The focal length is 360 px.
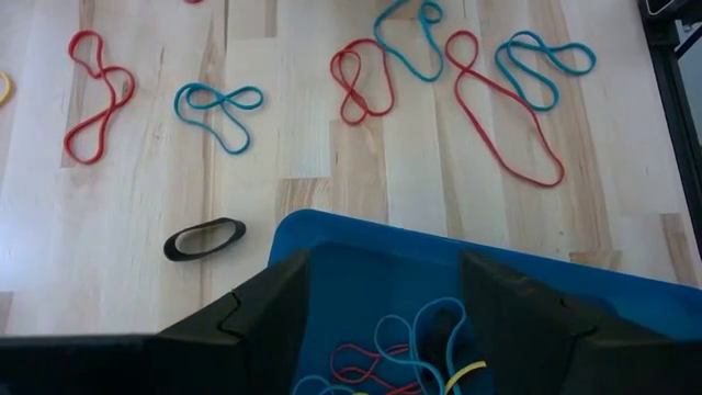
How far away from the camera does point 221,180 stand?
0.28m

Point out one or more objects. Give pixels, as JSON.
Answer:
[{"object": "small dark band", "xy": [205, 238]}, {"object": "bin", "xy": [439, 235]}]

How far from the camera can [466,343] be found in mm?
245

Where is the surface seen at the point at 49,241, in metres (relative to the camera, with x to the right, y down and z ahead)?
(-0.235, 0.032, 0.272)

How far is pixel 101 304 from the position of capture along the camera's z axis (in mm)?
261

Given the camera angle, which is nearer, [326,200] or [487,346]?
[487,346]

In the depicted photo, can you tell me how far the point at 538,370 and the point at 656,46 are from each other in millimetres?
356

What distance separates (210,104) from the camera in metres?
0.29

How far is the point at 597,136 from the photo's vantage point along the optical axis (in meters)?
0.28

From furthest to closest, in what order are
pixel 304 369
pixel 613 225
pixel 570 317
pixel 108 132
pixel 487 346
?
pixel 108 132, pixel 613 225, pixel 304 369, pixel 487 346, pixel 570 317

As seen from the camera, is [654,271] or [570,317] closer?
[570,317]

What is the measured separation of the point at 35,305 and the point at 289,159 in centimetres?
21.7

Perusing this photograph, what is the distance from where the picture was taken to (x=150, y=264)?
0.27 m

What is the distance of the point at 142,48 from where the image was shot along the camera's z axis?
0.31 metres

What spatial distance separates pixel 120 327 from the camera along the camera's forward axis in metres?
0.26

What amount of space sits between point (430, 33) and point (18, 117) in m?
0.35

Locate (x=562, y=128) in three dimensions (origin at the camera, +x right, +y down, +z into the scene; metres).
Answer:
(0.168, -0.058, 0.285)

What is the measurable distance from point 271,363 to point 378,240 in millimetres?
180
